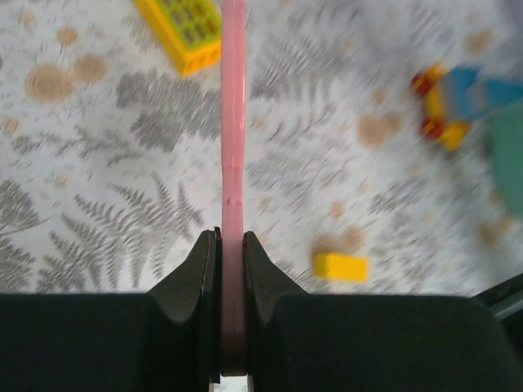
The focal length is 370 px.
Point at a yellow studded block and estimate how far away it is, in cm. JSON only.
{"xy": [175, 6], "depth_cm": 37.5}
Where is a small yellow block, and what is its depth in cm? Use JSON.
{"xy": [336, 266], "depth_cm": 38.1}
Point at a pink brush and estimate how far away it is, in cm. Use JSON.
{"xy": [231, 16], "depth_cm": 15.1}
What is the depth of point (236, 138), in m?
0.147
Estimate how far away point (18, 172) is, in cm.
32.1
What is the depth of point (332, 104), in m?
0.459
